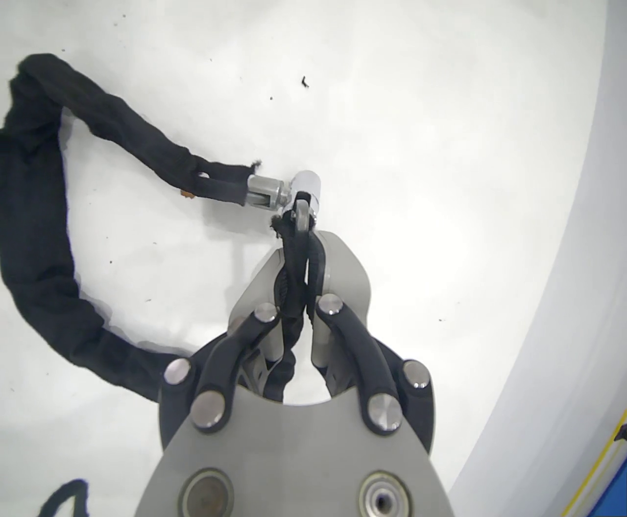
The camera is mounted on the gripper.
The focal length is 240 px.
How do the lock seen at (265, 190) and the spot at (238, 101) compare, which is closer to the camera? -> the lock seen at (265, 190)
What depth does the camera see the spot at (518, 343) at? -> 203 mm
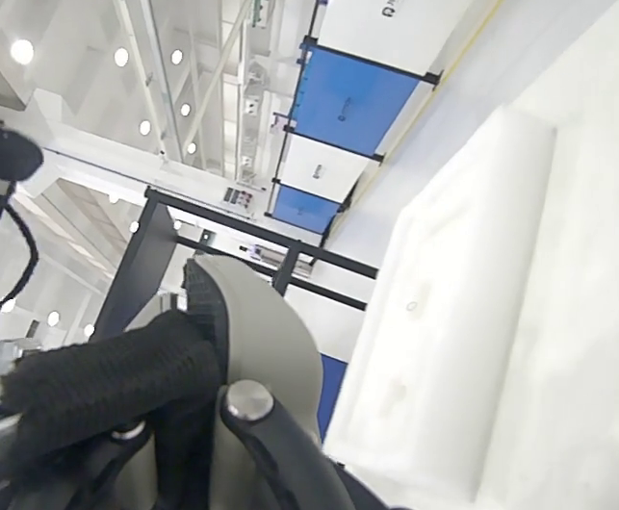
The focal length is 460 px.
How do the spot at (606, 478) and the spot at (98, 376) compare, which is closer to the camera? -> the spot at (98, 376)
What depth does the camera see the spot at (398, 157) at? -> 4540 mm
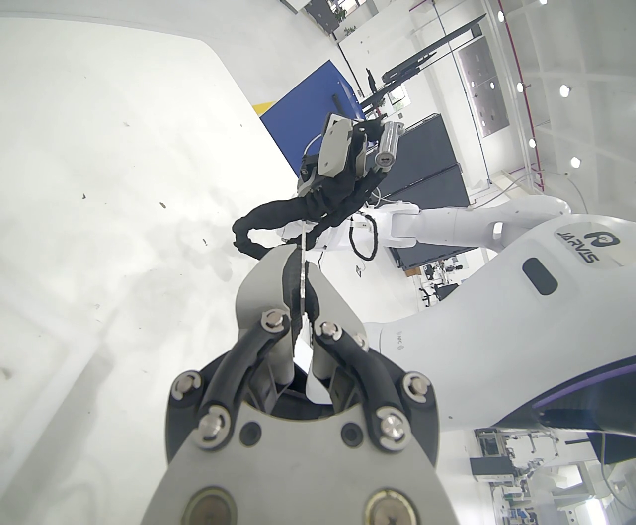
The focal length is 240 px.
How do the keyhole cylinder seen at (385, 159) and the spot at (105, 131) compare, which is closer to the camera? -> the keyhole cylinder seen at (385, 159)
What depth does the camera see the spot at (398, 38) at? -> 4588 mm
